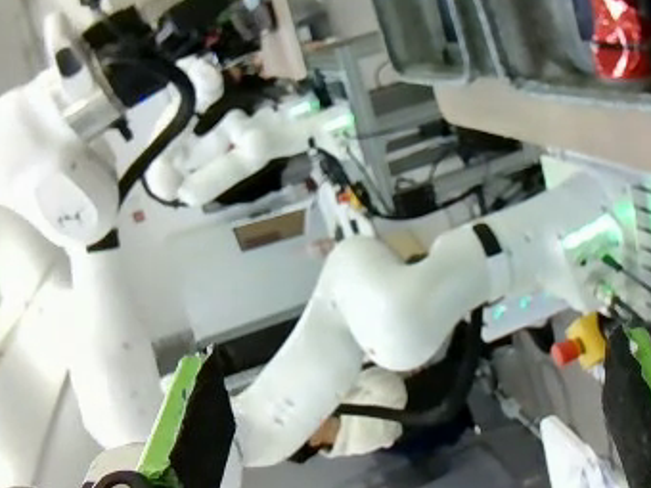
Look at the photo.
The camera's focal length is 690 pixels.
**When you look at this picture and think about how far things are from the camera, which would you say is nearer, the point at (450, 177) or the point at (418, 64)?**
the point at (418, 64)

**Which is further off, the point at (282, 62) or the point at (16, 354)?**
the point at (16, 354)

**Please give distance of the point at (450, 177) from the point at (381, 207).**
0.35 m

